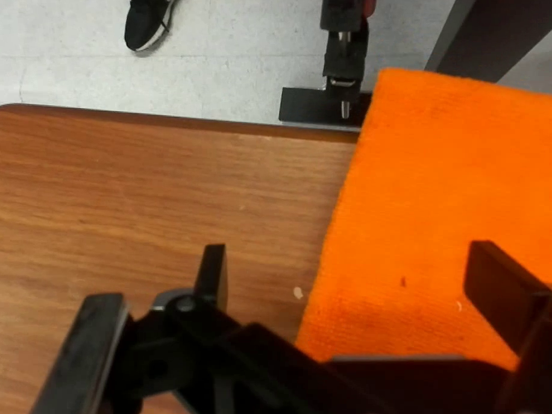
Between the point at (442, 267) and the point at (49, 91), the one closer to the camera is the point at (442, 267).
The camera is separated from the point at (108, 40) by 102 cm.
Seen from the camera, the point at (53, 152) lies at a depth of 24 cm.
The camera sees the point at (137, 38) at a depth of 96 cm.
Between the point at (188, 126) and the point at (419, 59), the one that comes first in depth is the point at (188, 126).
